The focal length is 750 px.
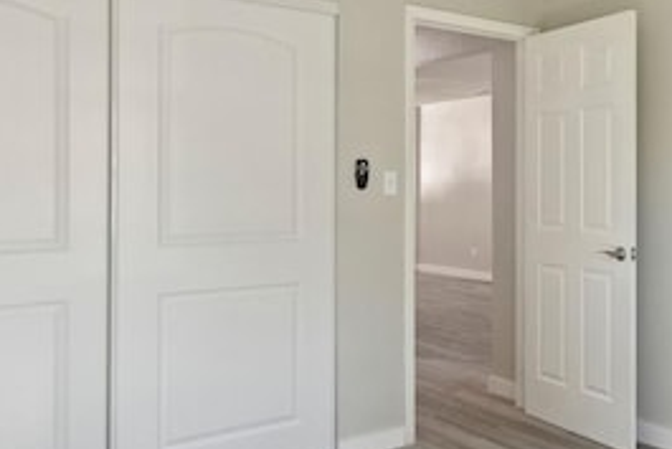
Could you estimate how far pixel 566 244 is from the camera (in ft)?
12.4

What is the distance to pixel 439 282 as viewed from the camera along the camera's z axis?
9.76 meters

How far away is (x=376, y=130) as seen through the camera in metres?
3.65

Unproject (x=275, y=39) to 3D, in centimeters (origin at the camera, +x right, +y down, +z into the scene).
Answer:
(-24, -82, 339)

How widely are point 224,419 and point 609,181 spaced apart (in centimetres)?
208

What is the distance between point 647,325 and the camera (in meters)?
3.57

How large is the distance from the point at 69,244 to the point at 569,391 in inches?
96.8

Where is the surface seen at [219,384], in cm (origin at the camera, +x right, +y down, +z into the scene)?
(-46, 67, 336)

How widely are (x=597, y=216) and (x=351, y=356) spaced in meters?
1.39

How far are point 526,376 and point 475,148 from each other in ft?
20.7

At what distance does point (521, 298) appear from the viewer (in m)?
4.16

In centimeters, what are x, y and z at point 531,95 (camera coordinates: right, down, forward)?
(109, -72, 400)

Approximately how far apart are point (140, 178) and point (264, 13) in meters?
0.89

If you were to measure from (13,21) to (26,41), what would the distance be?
0.08m

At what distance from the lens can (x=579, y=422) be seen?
12.3 ft

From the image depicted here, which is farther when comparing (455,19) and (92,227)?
(455,19)

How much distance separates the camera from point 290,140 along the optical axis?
344 centimetres

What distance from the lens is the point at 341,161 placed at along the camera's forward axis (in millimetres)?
3568

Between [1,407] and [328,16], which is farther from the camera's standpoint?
[328,16]

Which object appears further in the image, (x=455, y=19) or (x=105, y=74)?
(x=455, y=19)

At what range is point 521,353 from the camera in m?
4.22
